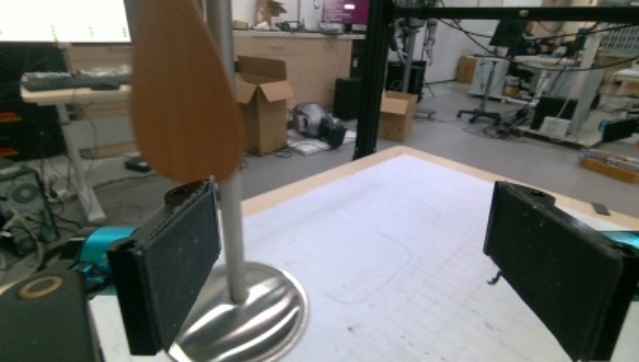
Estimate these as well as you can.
Input: Can you measure pixel (119, 160) to the utensil @ (184, 91), in meters? Digits only.
Output: 2.42
Input: What depth does the camera see pixel (568, 299) at, in meters? Digits only.
Output: 0.07
Input: The utensil @ (184, 91) — depth, in meters? Digits only.
Output: 0.17
Input: how far apart pixel (504, 95) and pixel (17, 192)
Give it in meters. Digits only.
Output: 5.63
